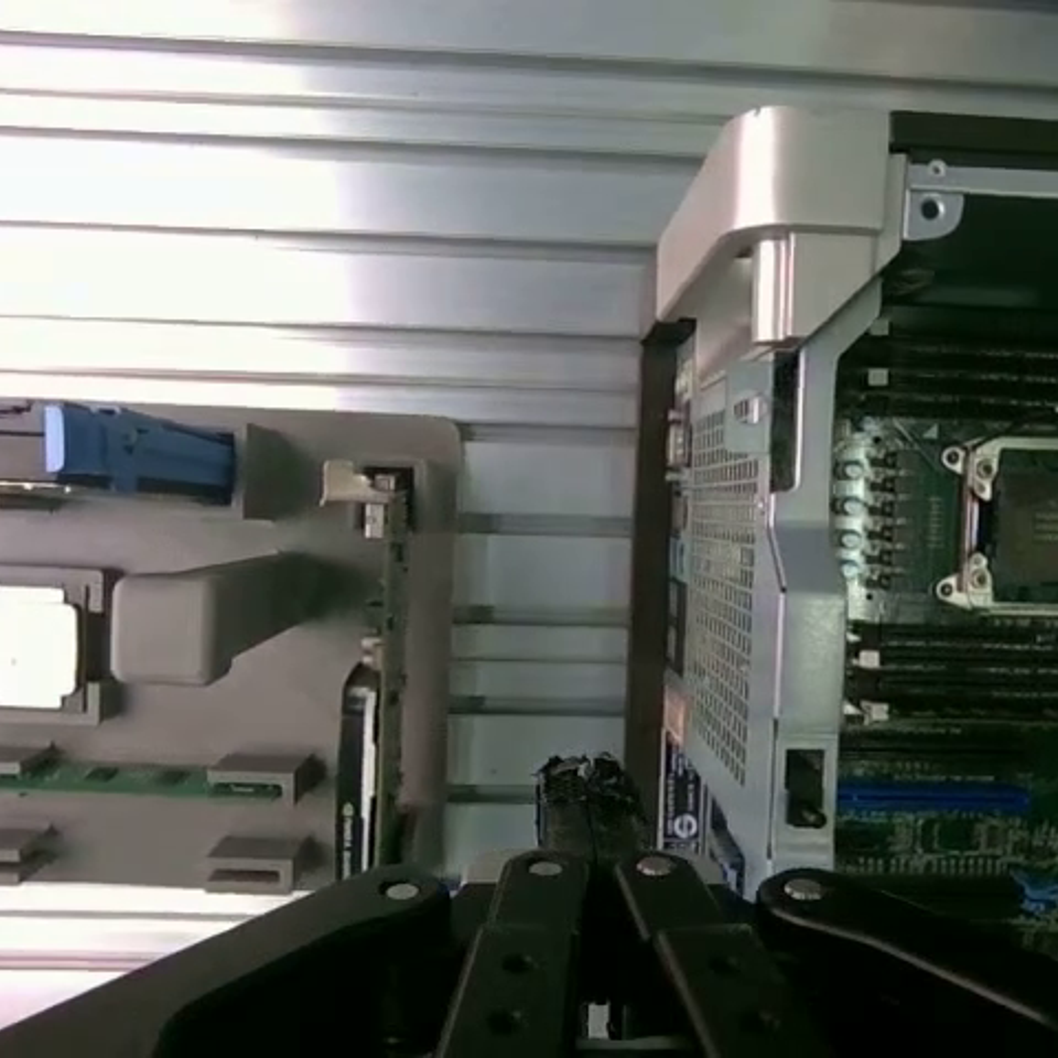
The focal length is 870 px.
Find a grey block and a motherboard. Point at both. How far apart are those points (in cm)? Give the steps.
Grey block: pixel (181, 627), depth ≈ 23.2 cm
Motherboard: pixel (1043, 490), depth ≈ 36.5 cm
Offset in the image plane ≈ 31.2 cm
Depth offset = 36.5 - 23.2 = 13.3 cm
Distance = √(offset in the image plane² + depth offset²) = √(31.2² + 13.3²) = 33.9 cm
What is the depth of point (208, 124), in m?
0.371
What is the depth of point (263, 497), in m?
0.351
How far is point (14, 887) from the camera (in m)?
0.350
